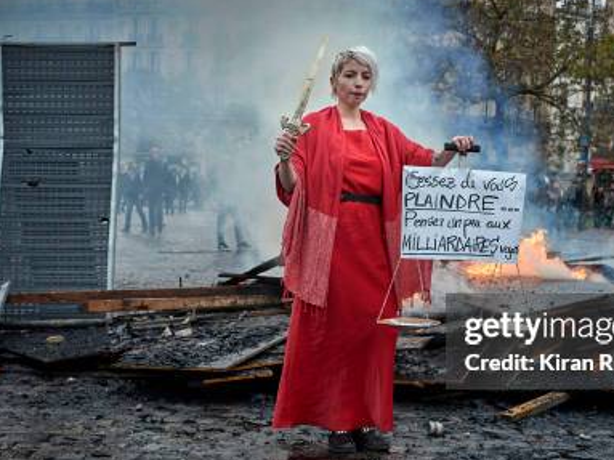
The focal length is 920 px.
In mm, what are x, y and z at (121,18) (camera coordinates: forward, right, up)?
(37998, -7578, 8645)

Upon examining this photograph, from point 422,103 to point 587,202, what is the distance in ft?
44.5

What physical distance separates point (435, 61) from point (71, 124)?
14.7 m

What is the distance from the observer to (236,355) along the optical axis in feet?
22.8

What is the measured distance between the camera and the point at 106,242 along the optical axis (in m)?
9.64

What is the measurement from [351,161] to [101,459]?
6.79 ft

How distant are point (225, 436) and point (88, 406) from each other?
127 cm

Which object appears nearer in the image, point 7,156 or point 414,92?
point 7,156

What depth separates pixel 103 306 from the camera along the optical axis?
8948 millimetres

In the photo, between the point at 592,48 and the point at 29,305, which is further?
the point at 592,48

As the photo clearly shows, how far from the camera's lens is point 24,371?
735cm

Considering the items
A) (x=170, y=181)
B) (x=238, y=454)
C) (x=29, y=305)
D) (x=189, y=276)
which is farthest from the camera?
(x=170, y=181)

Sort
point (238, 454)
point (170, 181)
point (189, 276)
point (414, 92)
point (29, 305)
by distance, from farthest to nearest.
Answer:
point (170, 181) > point (414, 92) > point (189, 276) > point (29, 305) > point (238, 454)

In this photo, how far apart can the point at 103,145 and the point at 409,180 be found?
18.0 feet

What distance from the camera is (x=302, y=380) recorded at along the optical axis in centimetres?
492

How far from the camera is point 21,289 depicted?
966cm

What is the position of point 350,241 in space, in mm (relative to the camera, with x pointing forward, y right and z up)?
(4842, 229, -59)

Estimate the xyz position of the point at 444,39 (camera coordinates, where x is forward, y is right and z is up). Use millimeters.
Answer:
(24068, 3637, 5034)

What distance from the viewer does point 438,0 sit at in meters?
24.5

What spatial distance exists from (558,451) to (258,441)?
1702mm

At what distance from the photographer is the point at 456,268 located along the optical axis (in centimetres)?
989

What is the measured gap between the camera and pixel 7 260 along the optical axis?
9685 millimetres

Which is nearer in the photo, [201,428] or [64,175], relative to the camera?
[201,428]
